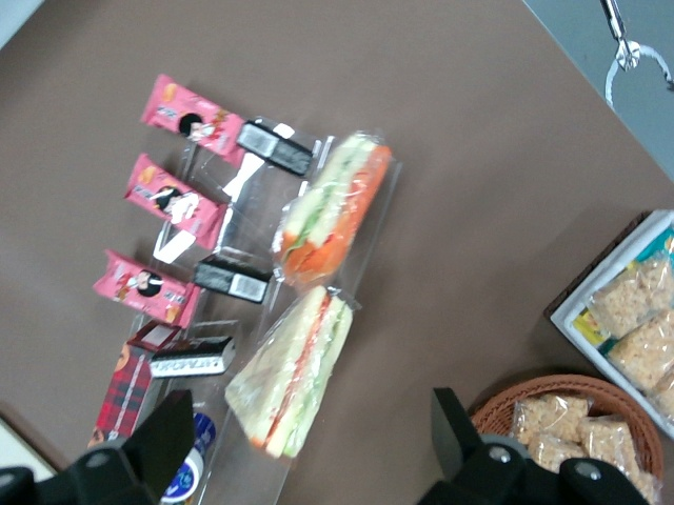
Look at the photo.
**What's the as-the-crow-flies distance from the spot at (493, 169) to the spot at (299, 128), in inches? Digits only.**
10.3

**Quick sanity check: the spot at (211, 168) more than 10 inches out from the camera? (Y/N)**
Y

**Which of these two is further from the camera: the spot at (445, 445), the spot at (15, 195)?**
spot at (15, 195)

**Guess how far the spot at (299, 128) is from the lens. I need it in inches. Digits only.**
20.6

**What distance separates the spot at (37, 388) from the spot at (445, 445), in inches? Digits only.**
25.3

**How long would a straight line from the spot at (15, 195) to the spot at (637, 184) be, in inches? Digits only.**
32.7

